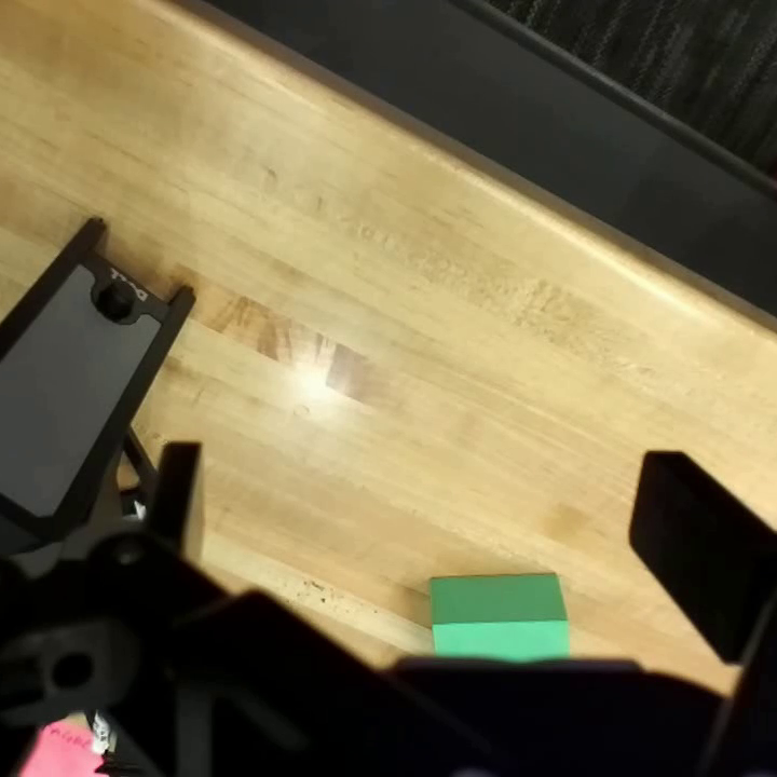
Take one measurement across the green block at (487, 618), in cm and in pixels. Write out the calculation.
True size ≈ 7.4 cm
Edge pixels: (433, 620), (566, 616)
Apparent size = √((566 − 433)² + (620 − 616)²) = 133 px
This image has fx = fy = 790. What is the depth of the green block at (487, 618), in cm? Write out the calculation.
Depth = focal length × true size / apparent size = 790 × 7.4 / 133 = 44.0 cm
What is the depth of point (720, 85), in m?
1.185
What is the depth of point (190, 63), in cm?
34.2
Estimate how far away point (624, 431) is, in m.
0.408
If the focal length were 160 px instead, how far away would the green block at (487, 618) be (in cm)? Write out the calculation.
Depth = focal length × true size / apparent size = 160 × 7.4 / 133 = 8.9 cm
